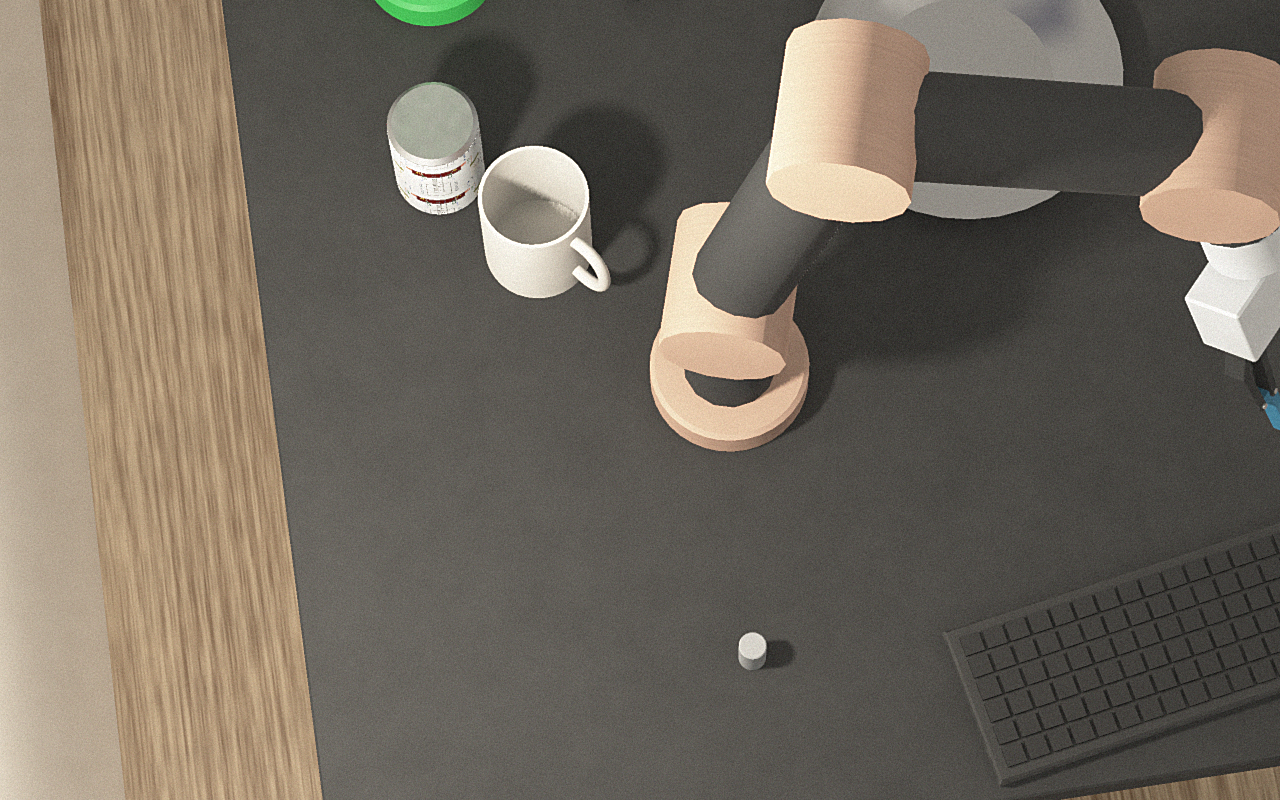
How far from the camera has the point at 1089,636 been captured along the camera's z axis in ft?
9.648

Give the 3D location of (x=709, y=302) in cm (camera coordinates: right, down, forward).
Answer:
(5.2, -7.3, 280.0)

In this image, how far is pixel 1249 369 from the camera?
9.024 ft

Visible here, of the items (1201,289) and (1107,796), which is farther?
(1107,796)

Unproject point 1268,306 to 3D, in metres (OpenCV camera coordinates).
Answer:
(0.458, -0.068, 2.710)

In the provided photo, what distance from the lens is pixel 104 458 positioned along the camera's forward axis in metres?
3.930

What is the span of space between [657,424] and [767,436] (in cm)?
9.2

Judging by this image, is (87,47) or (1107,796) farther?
(87,47)

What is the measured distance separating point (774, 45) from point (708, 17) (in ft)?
0.202

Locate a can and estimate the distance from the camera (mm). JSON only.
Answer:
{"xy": [436, 147], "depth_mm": 2989}

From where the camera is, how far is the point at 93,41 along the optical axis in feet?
13.431

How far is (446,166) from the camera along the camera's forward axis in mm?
2994

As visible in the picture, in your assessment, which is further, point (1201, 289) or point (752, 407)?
point (752, 407)

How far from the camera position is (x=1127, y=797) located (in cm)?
379.1

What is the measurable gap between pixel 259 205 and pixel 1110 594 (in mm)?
772

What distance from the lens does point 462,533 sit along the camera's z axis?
2995 millimetres

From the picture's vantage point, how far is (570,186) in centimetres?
303.3

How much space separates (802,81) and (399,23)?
73.1cm
